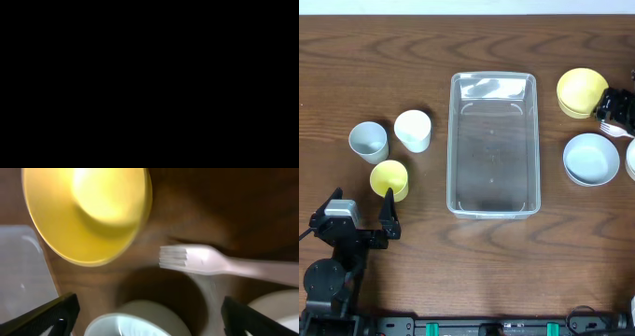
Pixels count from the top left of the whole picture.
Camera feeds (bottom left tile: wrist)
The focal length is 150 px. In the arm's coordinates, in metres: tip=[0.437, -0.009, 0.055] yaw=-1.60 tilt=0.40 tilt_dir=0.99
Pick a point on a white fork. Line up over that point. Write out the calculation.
White fork: pixel (205, 259)
Spot straight below the gripper: (169, 272)
Gap right in the image ≈ 0.032 m
Gap up in the image ≈ 0.018 m
Image right, in the arm's axes = (cos(yaw), sin(yaw)) = (cos(-1.60), sin(-1.60)) = (-0.029, -1.000)
Image up, in the arm's axes = (-sin(yaw), cos(yaw)) = (1.000, -0.029)
Move = gap right × image right + gap up × image up = 0.032 × (-0.029, -1.000) + 0.018 × (1.000, -0.029) = (0.017, -0.033) m
Goal = tip + move = (0.437, -0.009) + (0.017, -0.033) = (0.454, -0.042) m
Distance to move = √(0.017² + (-0.033)²) = 0.037 m
Lined up before the move (within 0.02 m)? 0.037 ≥ 0.02, so no
